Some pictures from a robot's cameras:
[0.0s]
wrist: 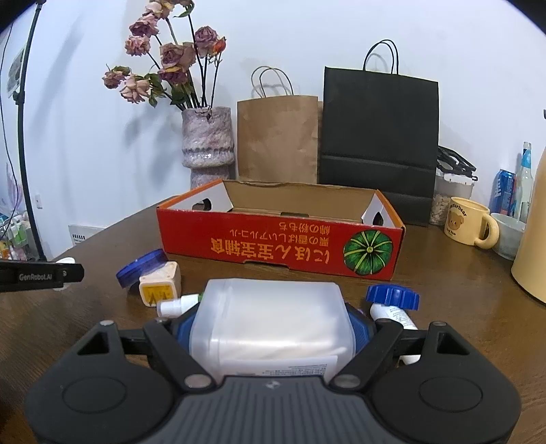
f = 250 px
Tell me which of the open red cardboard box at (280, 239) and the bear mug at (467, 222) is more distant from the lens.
bear mug
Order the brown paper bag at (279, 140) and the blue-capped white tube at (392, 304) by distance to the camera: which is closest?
blue-capped white tube
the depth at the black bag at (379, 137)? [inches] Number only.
17.8
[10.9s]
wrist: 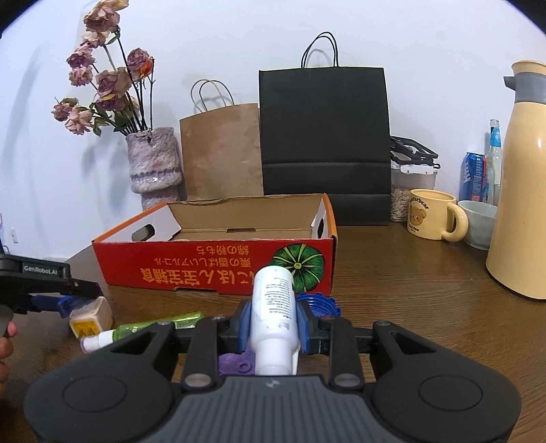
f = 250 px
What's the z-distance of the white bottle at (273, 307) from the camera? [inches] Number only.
4.9
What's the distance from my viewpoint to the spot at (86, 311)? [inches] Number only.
8.2
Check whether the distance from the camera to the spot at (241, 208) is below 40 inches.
Yes.
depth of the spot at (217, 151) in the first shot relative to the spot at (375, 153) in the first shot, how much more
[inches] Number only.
3.4
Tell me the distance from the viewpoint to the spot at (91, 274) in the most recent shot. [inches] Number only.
14.0
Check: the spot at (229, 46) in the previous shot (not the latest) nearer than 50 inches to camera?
Yes.
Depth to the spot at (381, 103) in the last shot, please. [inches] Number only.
15.6
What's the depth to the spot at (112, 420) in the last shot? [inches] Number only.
1.4
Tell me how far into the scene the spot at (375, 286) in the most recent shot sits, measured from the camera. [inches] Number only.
11.2
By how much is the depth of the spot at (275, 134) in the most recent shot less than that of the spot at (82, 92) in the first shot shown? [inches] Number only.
8.3
